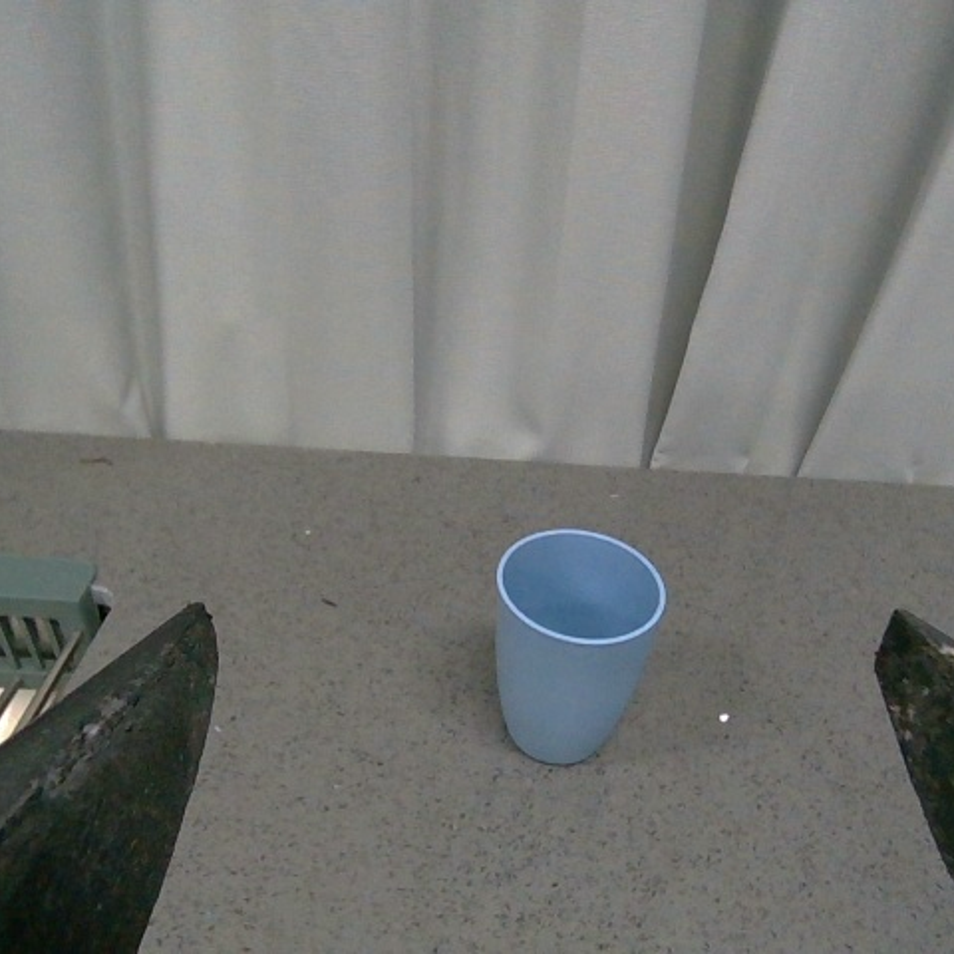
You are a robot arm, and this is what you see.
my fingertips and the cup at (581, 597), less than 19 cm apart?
No

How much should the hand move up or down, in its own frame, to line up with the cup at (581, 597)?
Down: 19.1 cm

